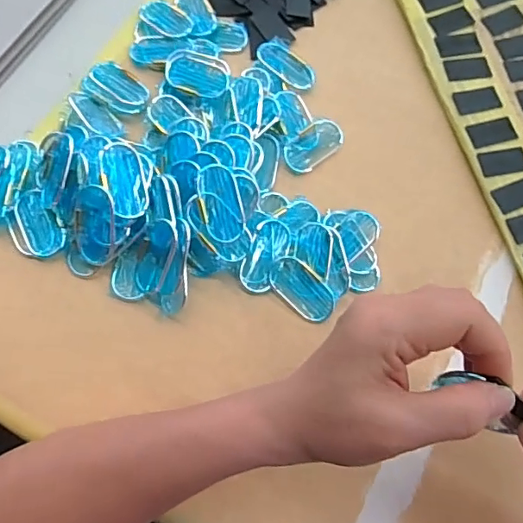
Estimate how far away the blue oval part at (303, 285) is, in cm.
38.2
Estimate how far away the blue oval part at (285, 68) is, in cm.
45.6
